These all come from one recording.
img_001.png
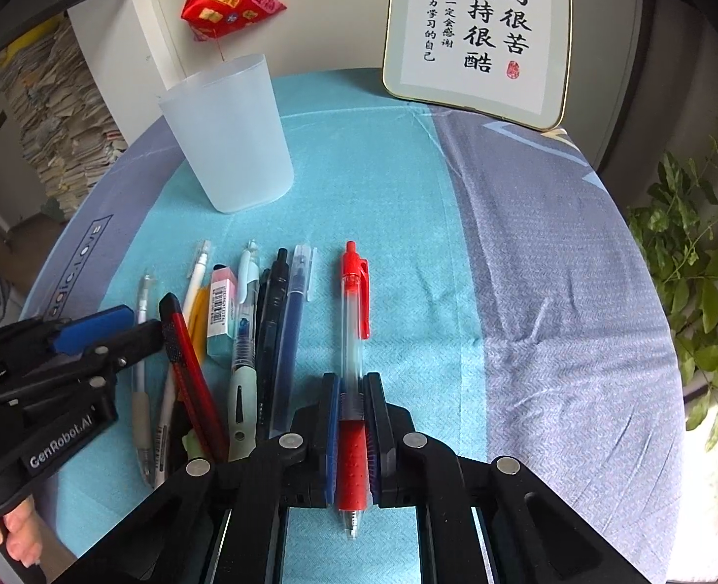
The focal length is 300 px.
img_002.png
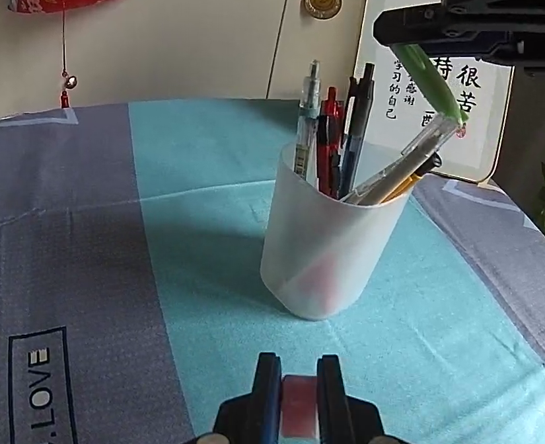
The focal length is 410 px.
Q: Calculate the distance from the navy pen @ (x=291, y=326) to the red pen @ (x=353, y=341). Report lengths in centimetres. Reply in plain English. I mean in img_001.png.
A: Going straight from the navy pen @ (x=291, y=326) to the red pen @ (x=353, y=341) covers 3.0 centimetres.
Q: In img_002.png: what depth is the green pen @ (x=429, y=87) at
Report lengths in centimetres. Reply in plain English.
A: From the look of it, the green pen @ (x=429, y=87) is 17.4 centimetres from the camera.
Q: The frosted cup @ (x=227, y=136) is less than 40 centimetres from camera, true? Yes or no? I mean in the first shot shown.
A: yes
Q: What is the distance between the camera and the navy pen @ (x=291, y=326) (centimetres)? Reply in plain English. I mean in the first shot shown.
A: The estimated depth of the navy pen @ (x=291, y=326) from the camera is 14.0 centimetres.
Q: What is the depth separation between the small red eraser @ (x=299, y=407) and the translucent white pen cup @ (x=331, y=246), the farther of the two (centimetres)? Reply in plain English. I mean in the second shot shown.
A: The range offset of the translucent white pen cup @ (x=331, y=246) beyond the small red eraser @ (x=299, y=407) is 10.1 centimetres.
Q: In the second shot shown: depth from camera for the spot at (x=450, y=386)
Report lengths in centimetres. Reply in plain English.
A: The spot at (x=450, y=386) is at a depth of 22.7 centimetres.
